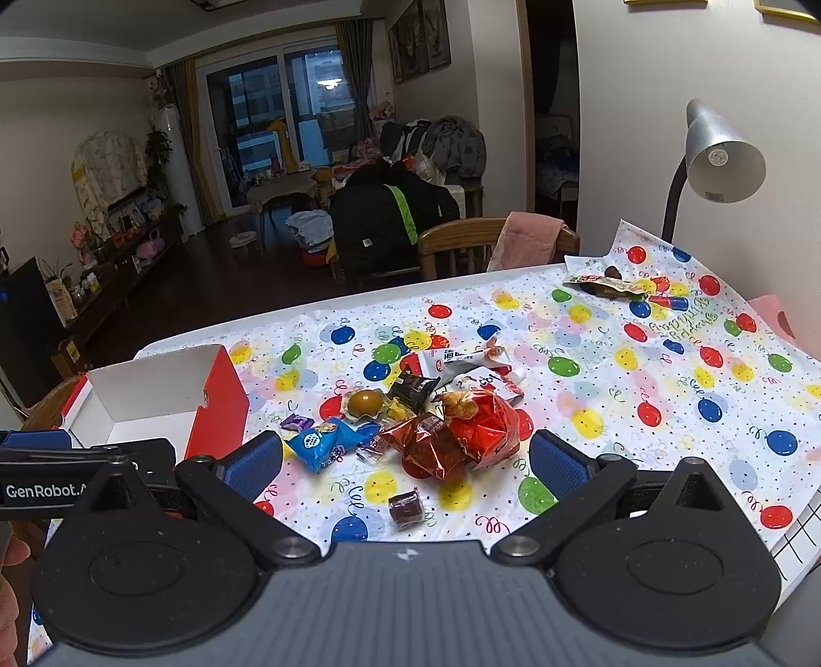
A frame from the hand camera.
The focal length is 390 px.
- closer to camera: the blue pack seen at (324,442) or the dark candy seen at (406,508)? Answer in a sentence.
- Of the two, the blue pack seen at (324,442) and the dark candy seen at (406,508), the one nearest the camera is the dark candy.
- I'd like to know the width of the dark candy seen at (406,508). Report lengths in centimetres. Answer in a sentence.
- A grasp on the dark candy seen at (406,508) requires a jaw opening of about 3 cm.
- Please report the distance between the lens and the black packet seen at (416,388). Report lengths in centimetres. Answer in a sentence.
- The black packet seen at (416,388) has a depth from the camera of 48 cm.
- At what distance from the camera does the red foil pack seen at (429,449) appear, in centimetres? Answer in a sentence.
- From the viewpoint of this photo, the red foil pack seen at (429,449) is 37 cm away.
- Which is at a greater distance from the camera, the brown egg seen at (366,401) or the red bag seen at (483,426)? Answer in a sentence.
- Looking at the brown egg seen at (366,401) and the red bag seen at (483,426), the one further back is the brown egg.
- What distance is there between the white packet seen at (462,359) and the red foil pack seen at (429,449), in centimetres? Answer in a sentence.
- Taking depth into account, the white packet seen at (462,359) and the red foil pack seen at (429,449) are 16 cm apart.
